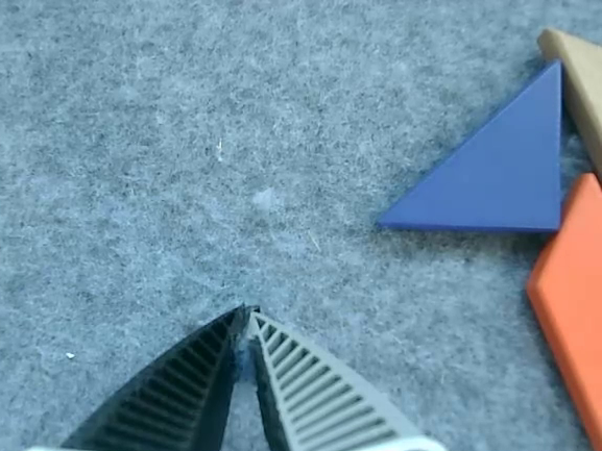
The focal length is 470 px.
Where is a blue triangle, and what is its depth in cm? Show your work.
Location: (499, 182)
Edges: (467, 141), (547, 230)
Apparent span = sqrt((547 - 467)^2 + (230 - 141)^2) = 120 px
True span: about 3.1 cm
Distance = focal length * true span / apparent span = 470 * 3.1 / 120 = 12.1 cm
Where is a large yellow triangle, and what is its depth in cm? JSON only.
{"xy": [579, 56], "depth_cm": 12.6}
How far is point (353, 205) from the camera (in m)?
0.141
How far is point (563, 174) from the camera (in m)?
0.132
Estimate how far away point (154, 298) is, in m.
0.146
